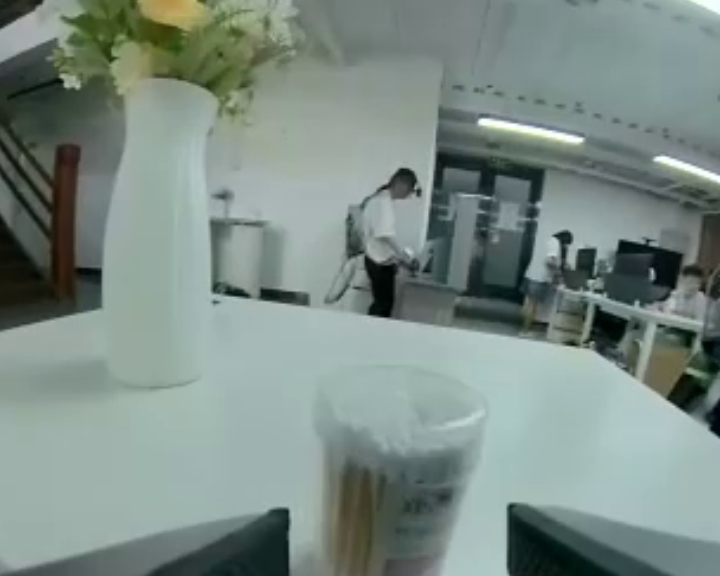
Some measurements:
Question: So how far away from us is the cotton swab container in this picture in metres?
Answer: The image puts the cotton swab container at a depth of 0.09 m.

